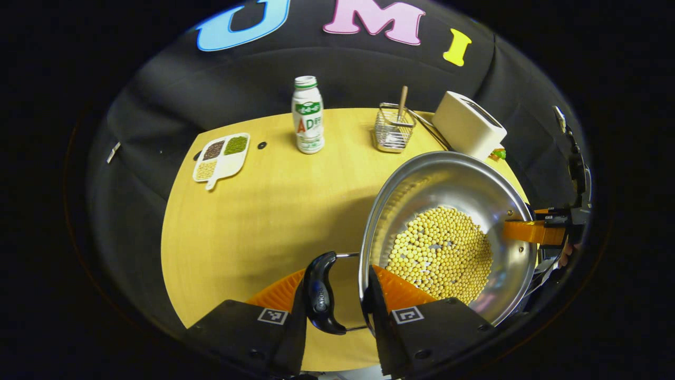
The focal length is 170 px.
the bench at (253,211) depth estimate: 30.0 centimetres
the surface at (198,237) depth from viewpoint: 25.7 centimetres
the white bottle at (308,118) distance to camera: 28.7 centimetres
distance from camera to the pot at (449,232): 19.0 centimetres
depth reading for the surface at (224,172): 33.1 centimetres
